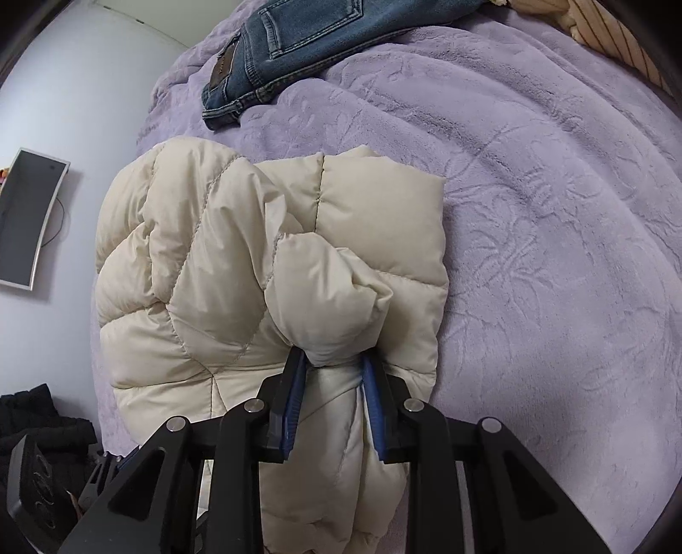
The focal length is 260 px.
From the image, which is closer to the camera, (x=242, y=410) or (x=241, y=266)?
(x=242, y=410)

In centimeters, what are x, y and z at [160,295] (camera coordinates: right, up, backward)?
(-8.8, -0.3, -11.1)

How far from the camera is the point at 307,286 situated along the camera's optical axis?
0.314 ft

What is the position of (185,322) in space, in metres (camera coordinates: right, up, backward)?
(-0.072, -0.016, -0.112)

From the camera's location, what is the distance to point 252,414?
0.233 feet

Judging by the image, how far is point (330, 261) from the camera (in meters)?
0.10

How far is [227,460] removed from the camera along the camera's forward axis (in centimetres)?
5.3

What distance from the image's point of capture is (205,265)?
0.11 meters

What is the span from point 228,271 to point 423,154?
12.0cm

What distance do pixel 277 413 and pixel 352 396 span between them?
0.141 feet

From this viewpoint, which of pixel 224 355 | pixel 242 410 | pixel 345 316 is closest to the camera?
pixel 242 410

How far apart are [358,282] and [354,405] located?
0.172 feet

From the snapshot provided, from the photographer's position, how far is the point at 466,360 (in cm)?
11.1

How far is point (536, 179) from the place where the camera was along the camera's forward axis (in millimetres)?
106

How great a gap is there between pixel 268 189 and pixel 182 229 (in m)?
0.05

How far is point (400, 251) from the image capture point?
0.11 meters

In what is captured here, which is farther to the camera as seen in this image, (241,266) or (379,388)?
(241,266)

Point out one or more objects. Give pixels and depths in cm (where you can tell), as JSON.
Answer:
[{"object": "monitor", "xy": [25, 217]}, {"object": "jacket", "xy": [324, 307], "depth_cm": 9.4}]
